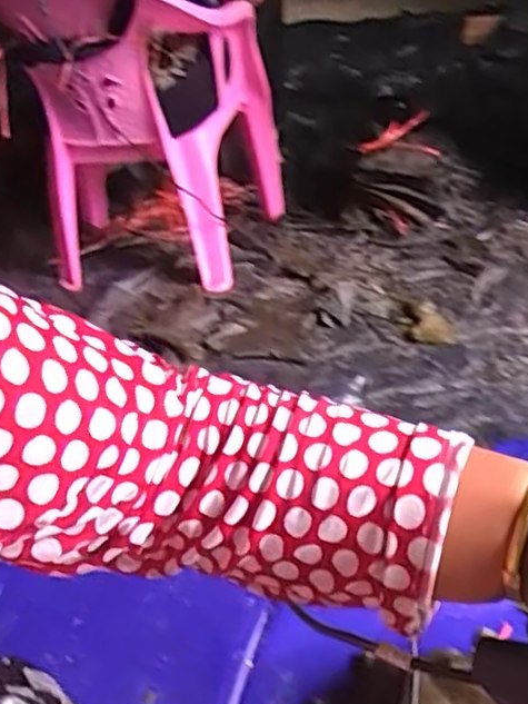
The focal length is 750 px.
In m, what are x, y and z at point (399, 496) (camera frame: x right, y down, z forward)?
(0.051, 0.055, 0.279)

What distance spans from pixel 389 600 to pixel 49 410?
150mm

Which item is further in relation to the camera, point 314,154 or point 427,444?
point 314,154

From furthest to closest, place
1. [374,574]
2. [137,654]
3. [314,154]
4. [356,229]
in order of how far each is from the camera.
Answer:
[314,154] > [356,229] > [137,654] > [374,574]

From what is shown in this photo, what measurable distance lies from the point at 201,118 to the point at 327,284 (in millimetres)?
400

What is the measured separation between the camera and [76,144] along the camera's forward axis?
1.46 m

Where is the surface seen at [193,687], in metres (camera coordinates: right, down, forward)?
(-0.079, 0.380, 0.839)

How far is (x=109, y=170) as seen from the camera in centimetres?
189.0

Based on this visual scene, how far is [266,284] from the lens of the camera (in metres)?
1.53

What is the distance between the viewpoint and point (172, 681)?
0.85 meters

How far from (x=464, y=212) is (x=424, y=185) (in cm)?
12.5

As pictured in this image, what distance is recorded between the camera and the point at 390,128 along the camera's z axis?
62.25 inches

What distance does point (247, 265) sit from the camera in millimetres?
1607

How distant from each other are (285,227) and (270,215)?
0.170ft

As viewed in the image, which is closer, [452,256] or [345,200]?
[452,256]

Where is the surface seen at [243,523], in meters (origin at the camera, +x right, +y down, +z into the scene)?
(-0.008, 0.069, 0.299)

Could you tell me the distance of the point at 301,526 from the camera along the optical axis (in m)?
0.29

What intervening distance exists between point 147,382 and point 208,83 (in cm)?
125.4

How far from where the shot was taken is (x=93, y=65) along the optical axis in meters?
1.31

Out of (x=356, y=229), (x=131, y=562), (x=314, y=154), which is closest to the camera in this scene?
(x=131, y=562)

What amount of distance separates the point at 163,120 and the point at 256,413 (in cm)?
117.1

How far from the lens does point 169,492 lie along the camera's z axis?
0.31 m

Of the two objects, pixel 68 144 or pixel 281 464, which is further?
pixel 68 144
